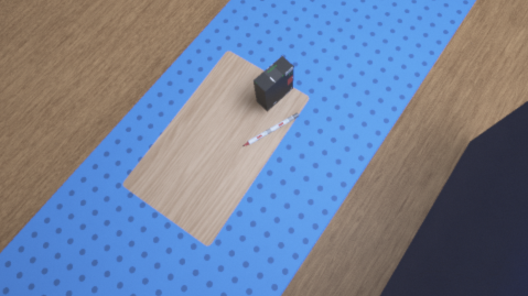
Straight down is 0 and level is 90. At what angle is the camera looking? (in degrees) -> 17 deg
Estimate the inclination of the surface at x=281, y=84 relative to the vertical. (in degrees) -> 1 deg
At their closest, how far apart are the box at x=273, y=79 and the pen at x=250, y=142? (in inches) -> 1.5 inches
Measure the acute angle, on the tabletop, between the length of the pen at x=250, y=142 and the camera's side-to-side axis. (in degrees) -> 31 deg
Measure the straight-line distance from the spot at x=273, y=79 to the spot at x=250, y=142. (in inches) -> 6.0 inches
